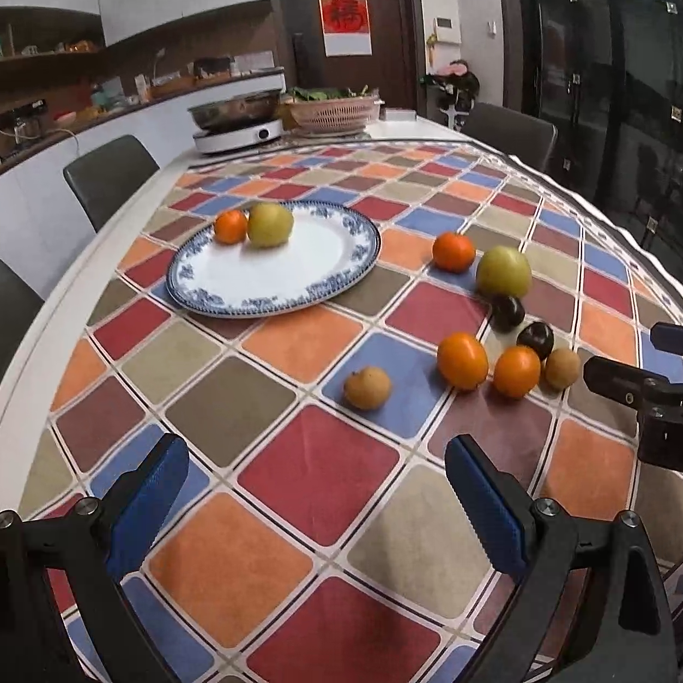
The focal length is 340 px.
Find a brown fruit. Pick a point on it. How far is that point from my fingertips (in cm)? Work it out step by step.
Where the fingertips would meet: pixel (316, 432), depth ≈ 13.1 cm
Brown fruit: pixel (367, 386), depth ≈ 18.6 cm
Forward = object depth − fingertip depth = 18.6 − 13.1 = 5.5 cm
Right of the fingertips ≈ 2.9 cm
Down from the fingertips ≈ -1.1 cm
Straight-line distance = √(forward² + right² + down²) = √(5.5² + 2.9² + (-1.1)²) = 6.3 cm
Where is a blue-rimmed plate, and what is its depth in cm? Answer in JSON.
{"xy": [334, 243], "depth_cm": 33.2}
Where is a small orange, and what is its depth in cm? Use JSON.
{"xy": [461, 356], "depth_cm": 18.7}
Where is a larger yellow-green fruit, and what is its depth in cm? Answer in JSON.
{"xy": [503, 268], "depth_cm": 22.7}
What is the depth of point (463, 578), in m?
0.122
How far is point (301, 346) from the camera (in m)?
0.240
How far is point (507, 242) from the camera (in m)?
0.321
